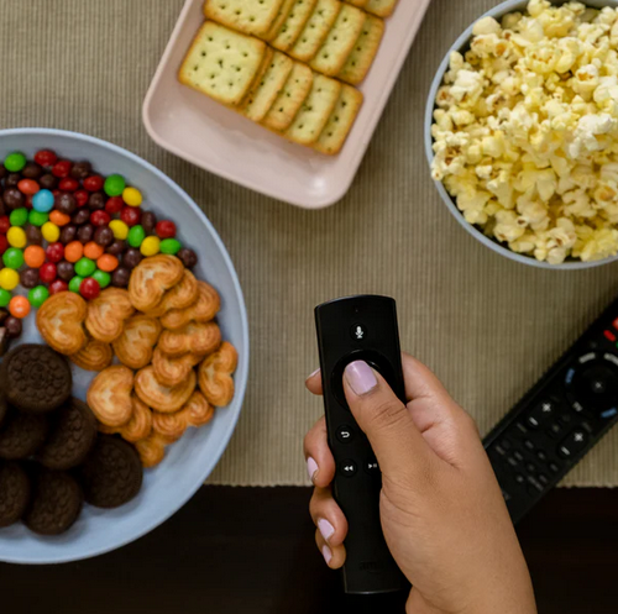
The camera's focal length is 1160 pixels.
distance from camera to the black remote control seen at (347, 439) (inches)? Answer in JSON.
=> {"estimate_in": 23.5}
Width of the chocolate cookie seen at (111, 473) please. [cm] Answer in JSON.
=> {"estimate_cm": 4.1}
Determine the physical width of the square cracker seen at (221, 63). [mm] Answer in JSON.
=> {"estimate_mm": 51}
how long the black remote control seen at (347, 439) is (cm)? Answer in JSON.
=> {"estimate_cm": 15.1}
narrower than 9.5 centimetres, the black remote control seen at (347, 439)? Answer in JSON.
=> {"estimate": true}
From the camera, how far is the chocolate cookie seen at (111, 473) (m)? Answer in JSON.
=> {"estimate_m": 0.691}
